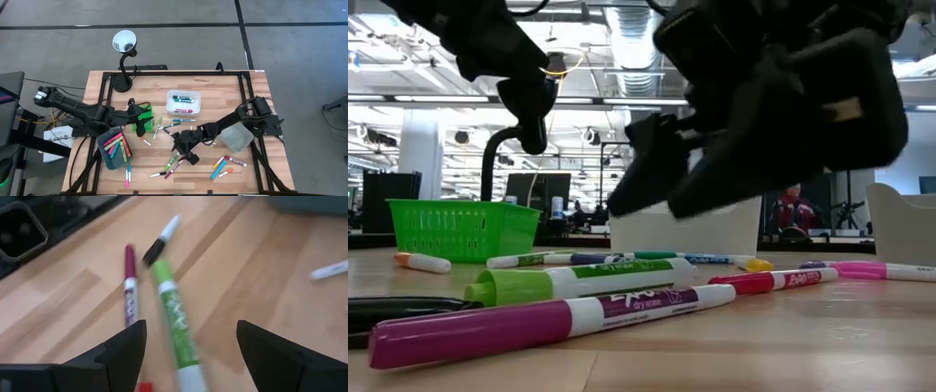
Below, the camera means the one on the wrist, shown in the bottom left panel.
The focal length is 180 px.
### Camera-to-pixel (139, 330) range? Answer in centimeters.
8.9

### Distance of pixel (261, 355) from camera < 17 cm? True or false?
true

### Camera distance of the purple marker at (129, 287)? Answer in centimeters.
16.9

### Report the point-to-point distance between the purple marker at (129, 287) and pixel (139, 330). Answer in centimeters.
8.6

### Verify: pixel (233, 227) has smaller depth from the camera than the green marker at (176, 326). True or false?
false

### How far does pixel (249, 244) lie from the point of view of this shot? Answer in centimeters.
21.2

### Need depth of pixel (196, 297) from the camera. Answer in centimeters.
17.1

